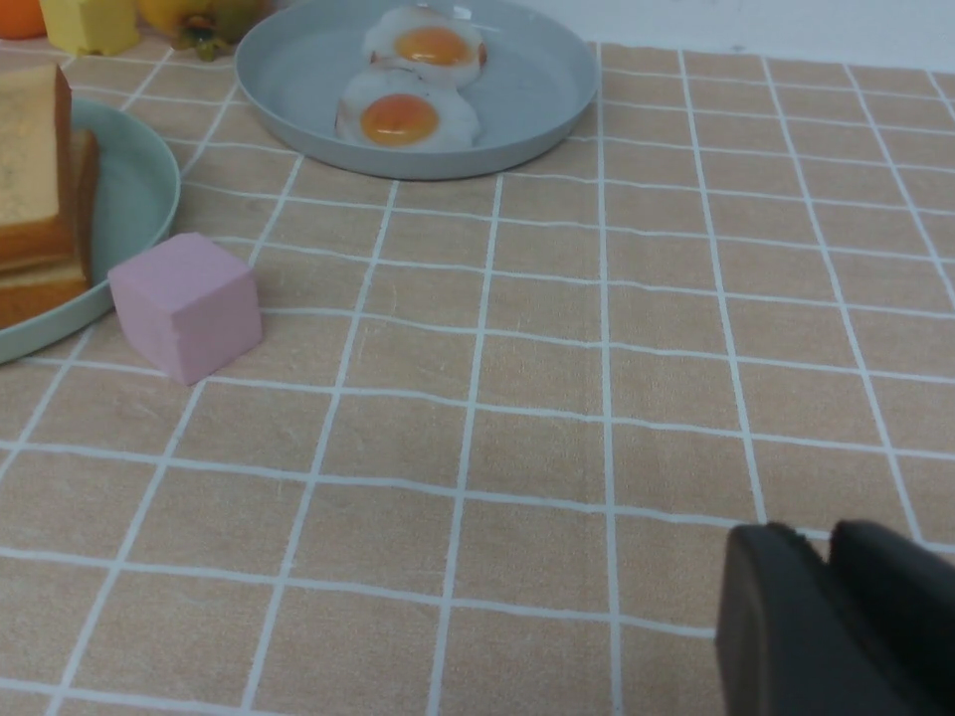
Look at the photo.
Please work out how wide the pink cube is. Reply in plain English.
About 5.2 centimetres.
